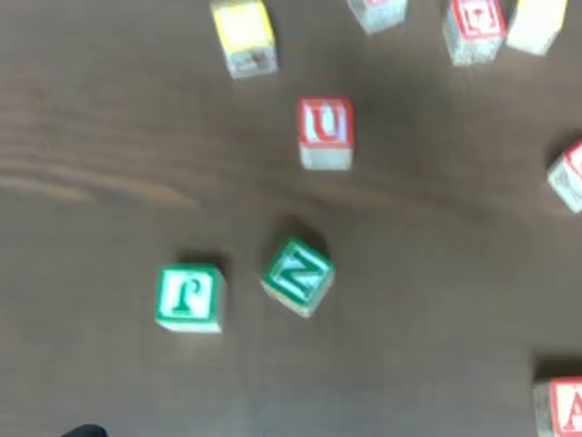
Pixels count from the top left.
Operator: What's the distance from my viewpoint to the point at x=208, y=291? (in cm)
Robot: Roughly 32.2 centimeters.
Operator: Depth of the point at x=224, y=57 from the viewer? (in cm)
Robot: Roughly 39.9 centimeters from the viewpoint.
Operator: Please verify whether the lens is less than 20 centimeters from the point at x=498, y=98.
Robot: No
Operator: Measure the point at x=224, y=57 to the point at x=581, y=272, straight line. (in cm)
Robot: Around 26.3 centimeters.
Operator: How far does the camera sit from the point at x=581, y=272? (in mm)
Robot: Its depth is about 344 millimeters.
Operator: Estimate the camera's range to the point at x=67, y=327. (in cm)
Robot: It's 35.0 centimeters away.
